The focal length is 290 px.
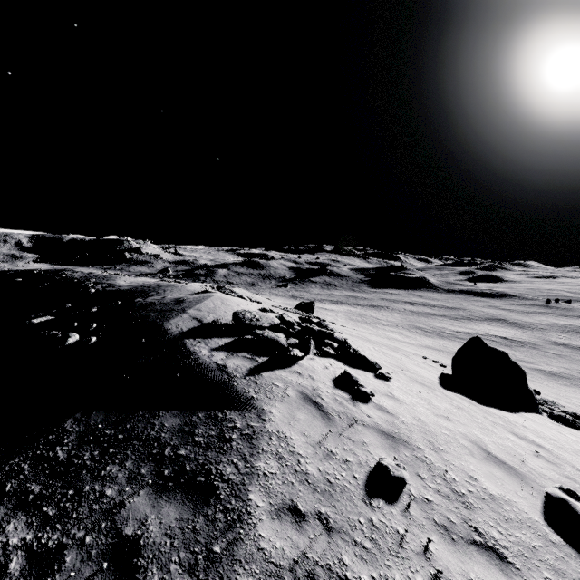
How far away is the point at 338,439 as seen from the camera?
5566 mm

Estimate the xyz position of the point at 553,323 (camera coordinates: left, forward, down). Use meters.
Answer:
(-60.99, 67.19, 7.87)

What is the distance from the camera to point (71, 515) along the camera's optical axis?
12.4ft

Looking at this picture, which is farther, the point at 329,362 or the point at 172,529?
the point at 329,362

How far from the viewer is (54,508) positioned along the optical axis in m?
3.84

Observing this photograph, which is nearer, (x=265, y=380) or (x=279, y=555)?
(x=279, y=555)

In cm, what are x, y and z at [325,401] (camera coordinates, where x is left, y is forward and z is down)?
(-84, 684, 264)

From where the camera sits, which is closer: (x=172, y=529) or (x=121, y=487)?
(x=172, y=529)

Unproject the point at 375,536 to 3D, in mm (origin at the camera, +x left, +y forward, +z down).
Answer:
(-1135, 3844, 3273)

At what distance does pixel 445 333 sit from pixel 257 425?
5125 cm

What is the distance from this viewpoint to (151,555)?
3.28 meters

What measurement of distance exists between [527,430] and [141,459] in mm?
10831

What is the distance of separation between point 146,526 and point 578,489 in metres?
8.59

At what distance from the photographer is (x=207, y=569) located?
313 cm

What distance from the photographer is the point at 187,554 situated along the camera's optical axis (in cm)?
329

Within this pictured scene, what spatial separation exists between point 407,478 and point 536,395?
17421 mm

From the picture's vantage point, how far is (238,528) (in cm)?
355

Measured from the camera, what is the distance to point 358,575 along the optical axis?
334 centimetres

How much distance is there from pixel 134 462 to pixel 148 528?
127 centimetres

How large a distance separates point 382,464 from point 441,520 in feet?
3.42

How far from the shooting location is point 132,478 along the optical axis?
4316 millimetres

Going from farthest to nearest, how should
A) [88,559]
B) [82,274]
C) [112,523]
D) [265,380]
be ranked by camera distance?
[82,274] → [265,380] → [112,523] → [88,559]

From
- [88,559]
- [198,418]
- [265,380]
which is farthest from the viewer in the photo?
[265,380]
